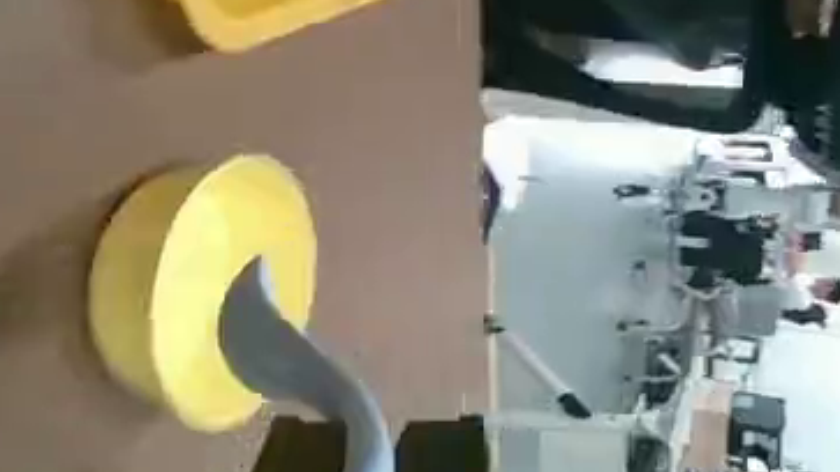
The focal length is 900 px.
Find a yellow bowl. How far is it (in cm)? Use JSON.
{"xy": [142, 308], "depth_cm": 34.3}
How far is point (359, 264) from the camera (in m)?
0.595
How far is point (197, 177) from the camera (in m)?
0.371
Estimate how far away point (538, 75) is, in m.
1.237
